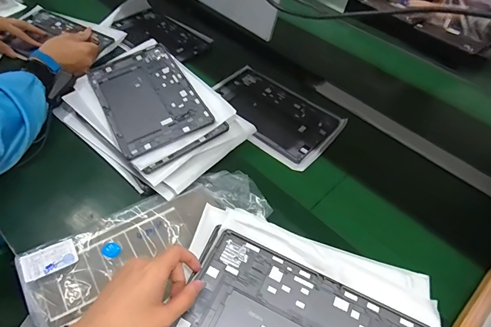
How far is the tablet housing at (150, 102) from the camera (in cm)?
64.5
